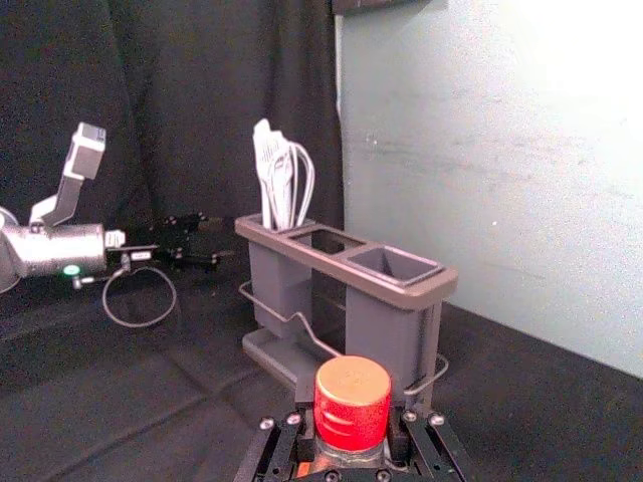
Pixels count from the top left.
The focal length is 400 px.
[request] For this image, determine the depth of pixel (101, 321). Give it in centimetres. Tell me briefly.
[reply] Looks like 52.8 centimeters.
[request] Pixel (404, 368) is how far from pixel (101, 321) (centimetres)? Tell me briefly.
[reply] Just about 42.6 centimeters.
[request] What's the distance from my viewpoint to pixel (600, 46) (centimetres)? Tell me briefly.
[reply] Its depth is about 59.4 centimeters.
